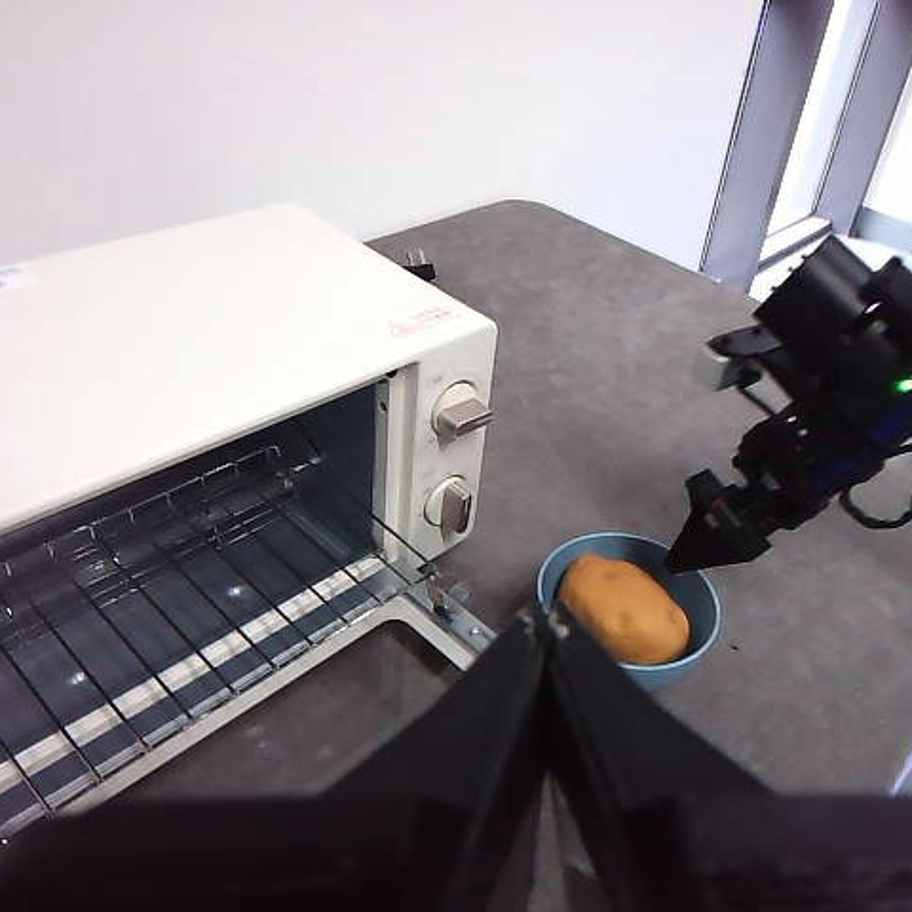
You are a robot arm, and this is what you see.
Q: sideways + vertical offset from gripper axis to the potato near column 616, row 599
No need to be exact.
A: right: 0.05 meters and down: 0.21 meters
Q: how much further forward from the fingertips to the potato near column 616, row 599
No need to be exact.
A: 0.38 meters
